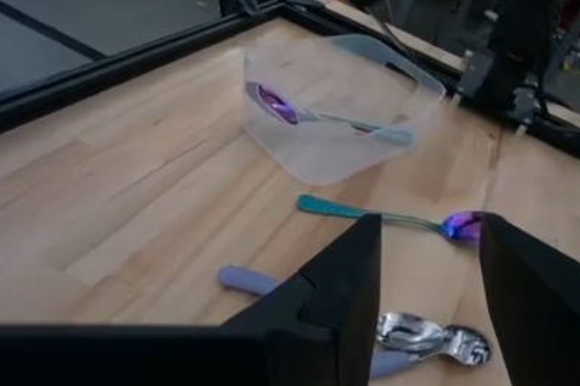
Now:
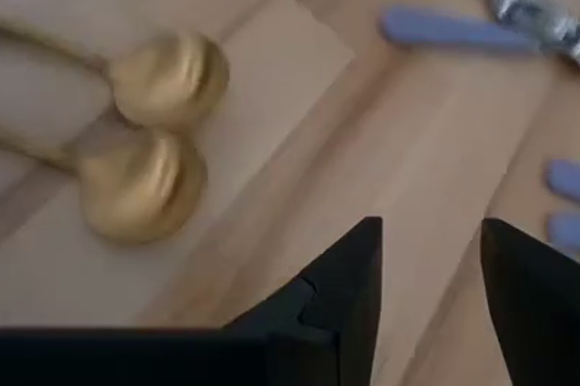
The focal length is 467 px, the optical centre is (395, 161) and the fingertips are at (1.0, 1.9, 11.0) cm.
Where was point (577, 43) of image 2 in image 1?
[452, 343]
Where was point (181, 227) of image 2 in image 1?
out of view
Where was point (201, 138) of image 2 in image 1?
out of view
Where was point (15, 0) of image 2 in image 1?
out of view
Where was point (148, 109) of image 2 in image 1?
out of view
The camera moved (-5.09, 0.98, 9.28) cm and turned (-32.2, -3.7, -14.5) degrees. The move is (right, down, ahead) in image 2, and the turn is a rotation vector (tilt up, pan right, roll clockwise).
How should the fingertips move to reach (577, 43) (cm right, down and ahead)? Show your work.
Match in image 1: (452, 343)
Lens distortion: small
With the camera's turn undone = (452, 343) rotated by (32.2, 3.7, 14.5) degrees = (467, 86)
Disparity in x = 467 - 577 = -110 px
Pixels from centre = 467 - 395 = 72 px
Depth = (focal length * move right - pixels from centre * move ahead) / disparity = (467 * (-5.09) - 72 * 9.28) / (-110) = (-2377.03 - 668.16) / (-110) = -3045.19 / (-110) = 27.7 cm
Right of the camera = (x - centre x) * depth / focal length = (577 - 395) * 27.7 / 467 = 10.8 cm
Down from the camera = (y - centre y) * depth / focal length = (43 - 161) * 27.7 / 467 = -7.0 cm
Offset = (right, down, depth) - fingertips = (10.8, -7.0, 27.7) - (1.0, 1.9, 11.0) = (9.8, -8.9, 16.7) cm
Between the fingers? no
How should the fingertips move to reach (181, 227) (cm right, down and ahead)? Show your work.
Match in image 1: out of view, so can't triangulate
Estimated depth ~ 15.6 cm
Right of the camera = (x - centre x) * depth / focal length = (181 - 395) * 15.6 / 467 = -7.1 cm
Down from the camera = (y - centre y) * depth / focal length = (227 - 161) * 15.6 / 467 = 2.2 cm
Offset = (right, down, depth) - fingertips = (-7.1, 2.2, 15.6) - (1.0, 1.9, 11.0) = (-8.1, 0.3, 4.6) cm
Between the fingers? no
